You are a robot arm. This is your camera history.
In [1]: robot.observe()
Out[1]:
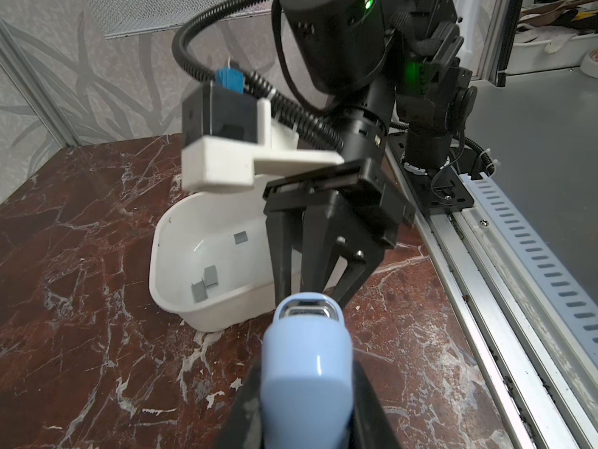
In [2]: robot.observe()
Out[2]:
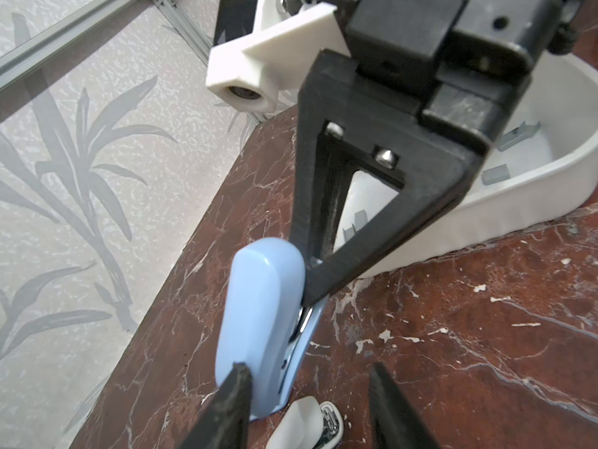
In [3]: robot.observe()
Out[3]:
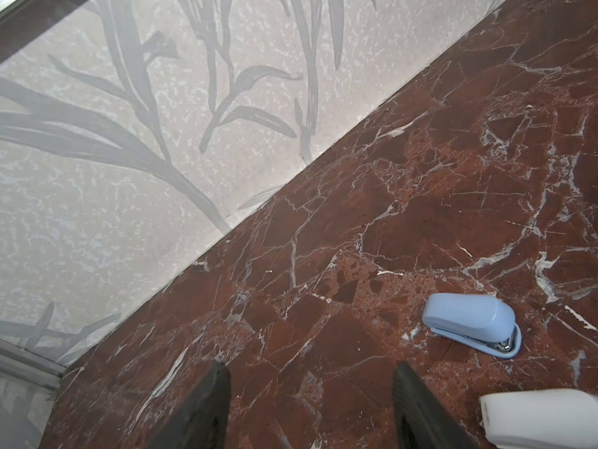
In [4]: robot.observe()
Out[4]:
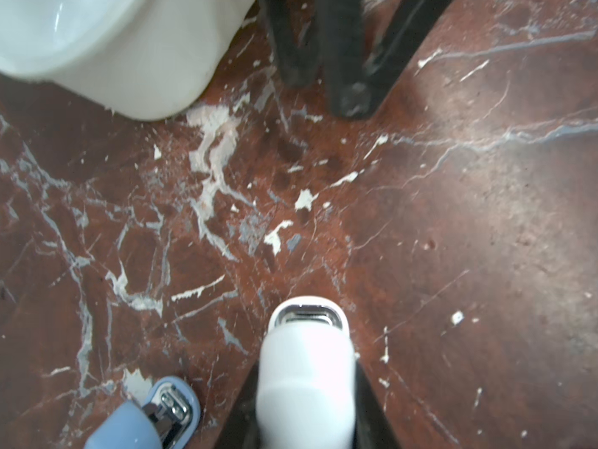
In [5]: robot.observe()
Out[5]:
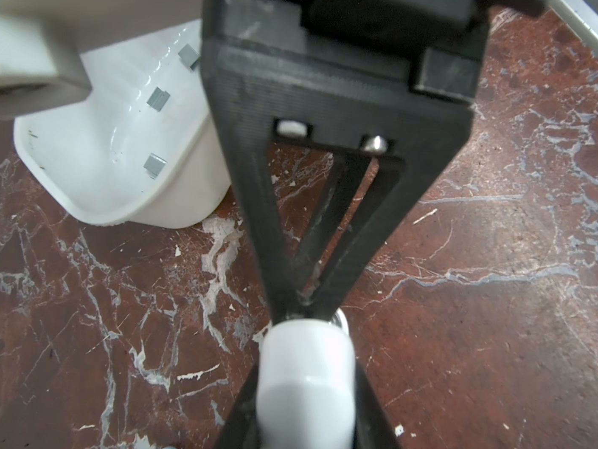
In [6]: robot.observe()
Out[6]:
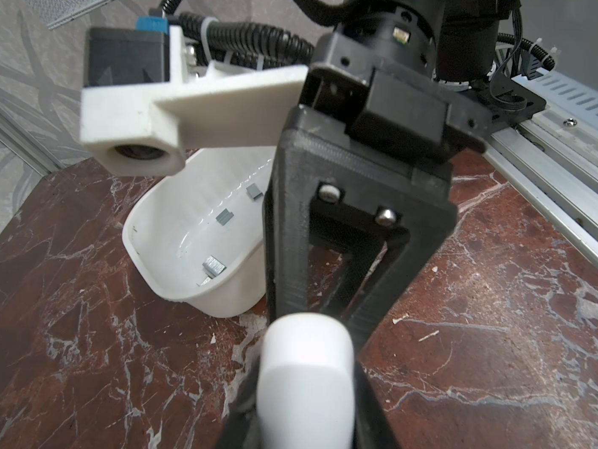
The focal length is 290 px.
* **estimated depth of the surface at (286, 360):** 7 centimetres
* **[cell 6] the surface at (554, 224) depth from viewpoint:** 22 centimetres
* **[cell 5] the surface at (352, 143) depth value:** 7 centimetres
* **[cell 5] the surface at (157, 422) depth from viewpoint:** 19 centimetres
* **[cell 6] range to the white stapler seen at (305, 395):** 7 centimetres
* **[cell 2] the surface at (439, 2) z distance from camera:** 7 centimetres
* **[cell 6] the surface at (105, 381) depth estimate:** 26 centimetres
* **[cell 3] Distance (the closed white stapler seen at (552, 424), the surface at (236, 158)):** 49 centimetres
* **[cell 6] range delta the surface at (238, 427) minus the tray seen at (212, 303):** -15 centimetres
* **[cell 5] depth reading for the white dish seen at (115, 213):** 15 centimetres
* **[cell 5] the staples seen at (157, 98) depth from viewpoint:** 26 centimetres
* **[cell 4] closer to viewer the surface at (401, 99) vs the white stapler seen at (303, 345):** the white stapler seen at (303, 345)
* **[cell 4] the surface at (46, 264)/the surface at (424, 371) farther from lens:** the surface at (46, 264)
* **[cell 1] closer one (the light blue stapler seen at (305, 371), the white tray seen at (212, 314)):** the light blue stapler
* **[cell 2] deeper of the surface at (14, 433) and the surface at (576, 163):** the surface at (14, 433)
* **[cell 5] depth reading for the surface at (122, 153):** 26 centimetres
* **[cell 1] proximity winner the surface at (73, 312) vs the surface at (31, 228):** the surface at (73, 312)
